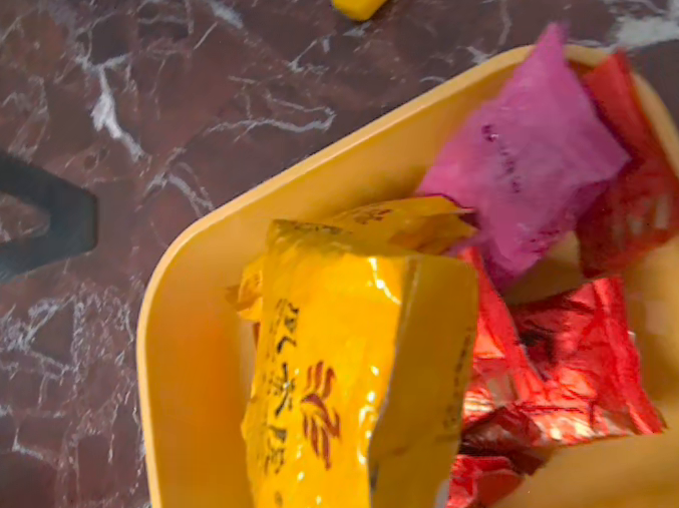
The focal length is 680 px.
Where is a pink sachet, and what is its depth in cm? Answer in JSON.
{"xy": [532, 157], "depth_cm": 23.5}
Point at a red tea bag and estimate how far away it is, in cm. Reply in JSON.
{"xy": [592, 403], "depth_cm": 24.7}
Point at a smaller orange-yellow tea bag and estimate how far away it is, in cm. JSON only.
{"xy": [351, 428], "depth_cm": 10.2}
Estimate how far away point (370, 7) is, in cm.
36.3
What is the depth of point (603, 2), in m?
0.312
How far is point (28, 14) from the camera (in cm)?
54.4
